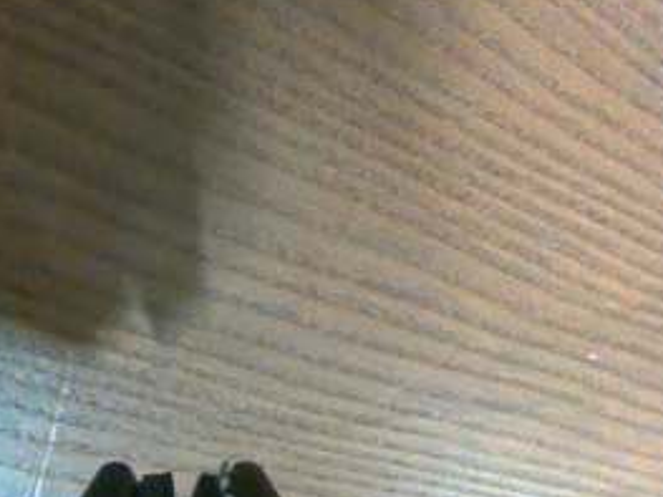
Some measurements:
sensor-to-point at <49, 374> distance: 4 in
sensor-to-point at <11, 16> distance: 3 in
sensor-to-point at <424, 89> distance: 5 in
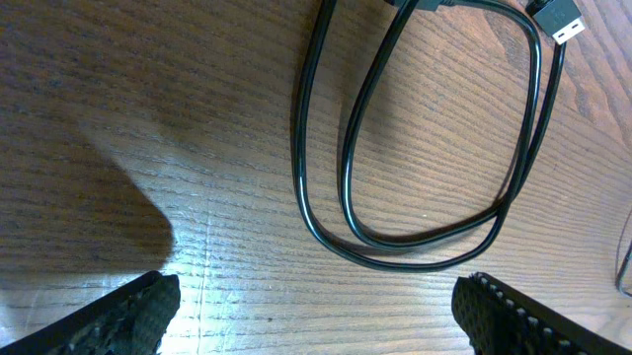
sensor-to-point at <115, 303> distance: 3 in
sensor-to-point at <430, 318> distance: 8 in
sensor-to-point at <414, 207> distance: 6 in
